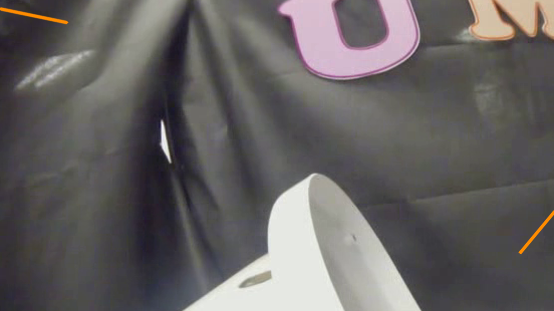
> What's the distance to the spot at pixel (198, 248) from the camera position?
~67.3 centimeters
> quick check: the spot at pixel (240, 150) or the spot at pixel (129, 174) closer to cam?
the spot at pixel (129, 174)
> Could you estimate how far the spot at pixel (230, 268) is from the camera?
~66.8 centimeters
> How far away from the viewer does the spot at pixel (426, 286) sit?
~60.8 centimeters
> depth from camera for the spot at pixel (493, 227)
~56.8 centimeters
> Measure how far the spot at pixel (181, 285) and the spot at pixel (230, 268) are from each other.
~11.8 centimeters
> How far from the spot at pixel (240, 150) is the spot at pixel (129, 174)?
~25.2 centimeters
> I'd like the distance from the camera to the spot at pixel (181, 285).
~62.3 centimeters
